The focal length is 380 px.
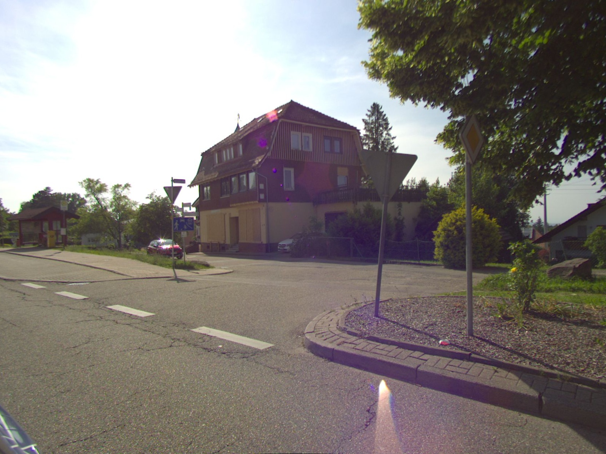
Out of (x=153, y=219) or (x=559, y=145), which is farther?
(x=153, y=219)

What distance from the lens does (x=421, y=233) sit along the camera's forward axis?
33169 millimetres

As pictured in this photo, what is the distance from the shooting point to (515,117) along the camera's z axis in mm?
4021

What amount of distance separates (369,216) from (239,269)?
1109cm

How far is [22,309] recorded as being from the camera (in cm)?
782

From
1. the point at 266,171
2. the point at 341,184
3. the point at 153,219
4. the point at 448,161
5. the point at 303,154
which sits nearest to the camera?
the point at 448,161

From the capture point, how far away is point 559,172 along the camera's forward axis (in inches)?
202

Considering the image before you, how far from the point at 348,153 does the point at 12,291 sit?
28606mm

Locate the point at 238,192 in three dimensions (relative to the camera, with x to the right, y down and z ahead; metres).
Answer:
(-5.49, -2.88, 31.83)

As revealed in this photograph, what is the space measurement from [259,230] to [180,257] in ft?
20.9

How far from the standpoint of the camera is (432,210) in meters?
33.7

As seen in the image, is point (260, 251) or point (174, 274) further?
point (260, 251)

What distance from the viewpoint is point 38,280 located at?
1305 centimetres

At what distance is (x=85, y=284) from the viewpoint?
11.8 metres

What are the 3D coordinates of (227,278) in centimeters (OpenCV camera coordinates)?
(-275, 183, 1373)

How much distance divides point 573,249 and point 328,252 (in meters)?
33.2

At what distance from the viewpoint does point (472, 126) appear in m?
4.76

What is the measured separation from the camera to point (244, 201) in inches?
1215

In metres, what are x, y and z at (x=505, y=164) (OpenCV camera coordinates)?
(2.93, -0.88, 5.52)

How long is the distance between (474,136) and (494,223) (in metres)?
11.5

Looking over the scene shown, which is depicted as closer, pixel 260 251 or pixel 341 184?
pixel 260 251

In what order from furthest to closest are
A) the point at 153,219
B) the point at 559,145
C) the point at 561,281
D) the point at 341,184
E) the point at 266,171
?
the point at 153,219, the point at 341,184, the point at 266,171, the point at 561,281, the point at 559,145

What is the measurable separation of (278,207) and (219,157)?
409 inches
